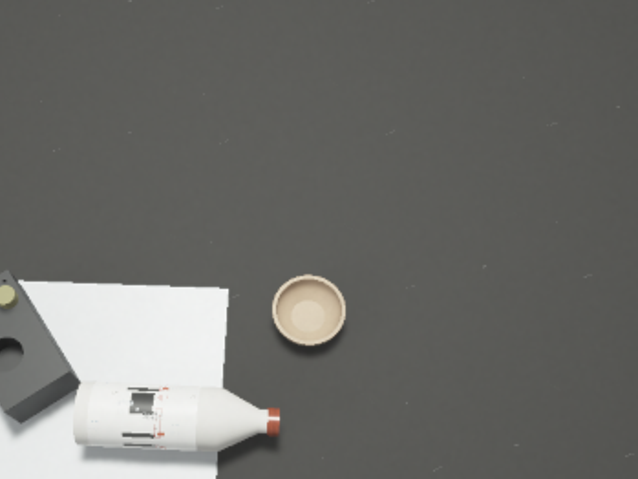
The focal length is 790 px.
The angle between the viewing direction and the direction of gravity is 25°.
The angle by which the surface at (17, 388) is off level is 1°.
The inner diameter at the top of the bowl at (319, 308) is 78 mm.
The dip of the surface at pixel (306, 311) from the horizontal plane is 1°.
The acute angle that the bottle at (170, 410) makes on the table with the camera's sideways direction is 2°.
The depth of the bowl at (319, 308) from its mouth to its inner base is 25 mm.
